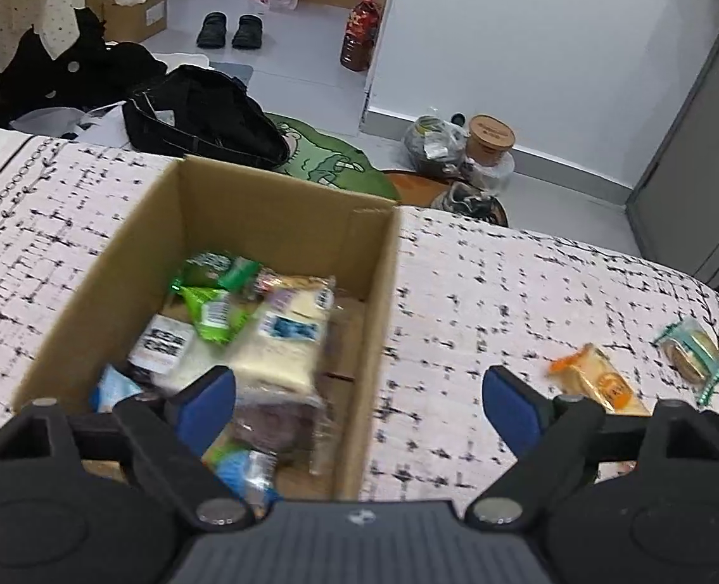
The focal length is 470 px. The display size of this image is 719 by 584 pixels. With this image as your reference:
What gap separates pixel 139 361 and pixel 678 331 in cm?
43.2

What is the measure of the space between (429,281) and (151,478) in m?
0.322

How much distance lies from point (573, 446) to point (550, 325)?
0.312m

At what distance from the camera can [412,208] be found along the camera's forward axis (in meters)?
0.429

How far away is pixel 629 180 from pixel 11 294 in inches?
63.52

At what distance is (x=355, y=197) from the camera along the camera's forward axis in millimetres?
291

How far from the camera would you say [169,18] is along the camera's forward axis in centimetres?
173.9

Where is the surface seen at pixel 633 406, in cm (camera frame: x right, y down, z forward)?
(20.0, 8.7, 29.6)

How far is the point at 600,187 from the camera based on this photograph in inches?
53.98

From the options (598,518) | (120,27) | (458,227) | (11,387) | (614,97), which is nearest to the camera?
(598,518)

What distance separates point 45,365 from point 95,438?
0.141m

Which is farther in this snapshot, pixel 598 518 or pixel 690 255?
pixel 690 255

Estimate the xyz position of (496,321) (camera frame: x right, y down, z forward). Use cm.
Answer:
(10.8, 2.4, 36.1)

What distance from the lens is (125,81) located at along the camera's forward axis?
3.755 ft

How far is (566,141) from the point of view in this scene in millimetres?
1301

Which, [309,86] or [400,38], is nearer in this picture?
[400,38]

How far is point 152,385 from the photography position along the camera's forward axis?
25.7cm

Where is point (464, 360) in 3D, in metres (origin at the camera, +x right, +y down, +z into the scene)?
(0.076, 0.050, 0.337)

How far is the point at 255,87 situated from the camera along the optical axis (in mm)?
1438

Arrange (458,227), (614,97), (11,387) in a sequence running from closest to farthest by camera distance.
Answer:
(11,387), (458,227), (614,97)

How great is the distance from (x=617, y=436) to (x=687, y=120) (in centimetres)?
147.1

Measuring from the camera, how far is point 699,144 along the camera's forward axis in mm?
1038

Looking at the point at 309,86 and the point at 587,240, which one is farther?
the point at 309,86
